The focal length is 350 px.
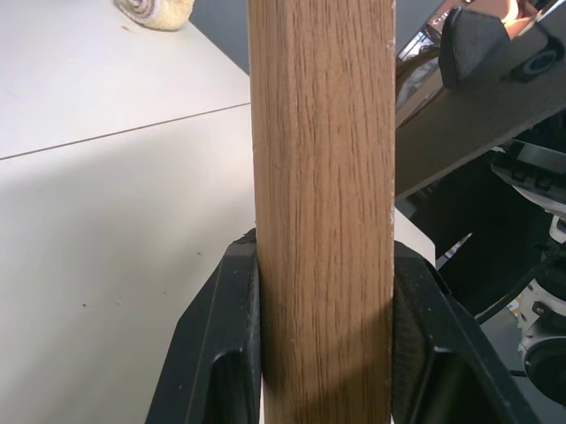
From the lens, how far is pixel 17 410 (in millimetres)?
150

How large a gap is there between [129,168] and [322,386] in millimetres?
266

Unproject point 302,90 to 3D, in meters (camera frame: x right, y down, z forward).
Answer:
(0.004, -0.025, 0.070)

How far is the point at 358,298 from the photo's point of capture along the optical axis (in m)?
0.070

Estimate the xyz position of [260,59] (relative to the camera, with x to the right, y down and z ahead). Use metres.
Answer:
(-0.005, -0.033, 0.074)

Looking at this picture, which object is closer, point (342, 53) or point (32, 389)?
point (342, 53)

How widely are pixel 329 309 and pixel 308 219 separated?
0.018 metres

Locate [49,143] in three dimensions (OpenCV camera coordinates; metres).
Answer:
(-0.172, -0.053, 0.258)

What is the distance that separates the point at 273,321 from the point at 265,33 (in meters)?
0.060

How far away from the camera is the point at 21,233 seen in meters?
0.201

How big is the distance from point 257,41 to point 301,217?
39 millimetres

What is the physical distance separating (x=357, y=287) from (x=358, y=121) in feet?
0.109

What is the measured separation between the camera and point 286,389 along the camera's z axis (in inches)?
2.85

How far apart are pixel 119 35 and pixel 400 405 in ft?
1.725

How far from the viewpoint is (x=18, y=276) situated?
18.5 cm

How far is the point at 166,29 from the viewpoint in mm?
550

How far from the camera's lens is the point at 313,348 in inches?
2.75

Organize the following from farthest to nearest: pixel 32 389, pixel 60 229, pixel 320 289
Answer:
pixel 60 229, pixel 32 389, pixel 320 289

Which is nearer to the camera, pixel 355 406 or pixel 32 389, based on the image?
pixel 355 406

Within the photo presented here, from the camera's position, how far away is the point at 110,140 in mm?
299

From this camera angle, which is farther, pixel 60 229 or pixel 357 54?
pixel 60 229

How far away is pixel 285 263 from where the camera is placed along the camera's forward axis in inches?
2.73

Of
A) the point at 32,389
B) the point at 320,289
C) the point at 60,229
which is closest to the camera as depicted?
the point at 320,289
